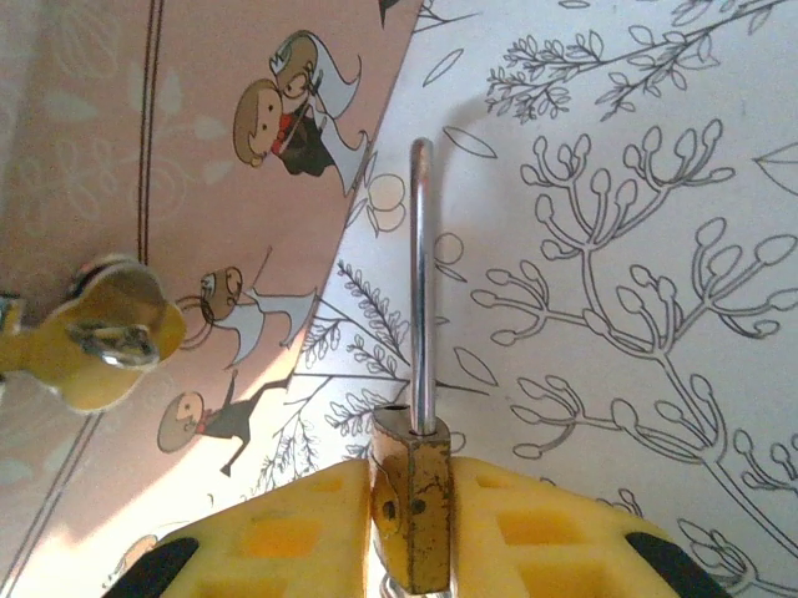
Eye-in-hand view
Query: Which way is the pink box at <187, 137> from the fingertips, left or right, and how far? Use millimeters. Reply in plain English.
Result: I need to move sideways to line up with the pink box at <187, 137>, and the move is 33 millimeters left.
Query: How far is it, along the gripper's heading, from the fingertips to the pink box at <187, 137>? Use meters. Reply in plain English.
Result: The forward offset of the pink box at <187, 137> from the gripper's fingertips along the gripper's axis is 0.005 meters.
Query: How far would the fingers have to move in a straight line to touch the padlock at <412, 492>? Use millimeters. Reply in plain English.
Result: Measured from the fingertips, the padlock at <412, 492> is 9 millimeters away.
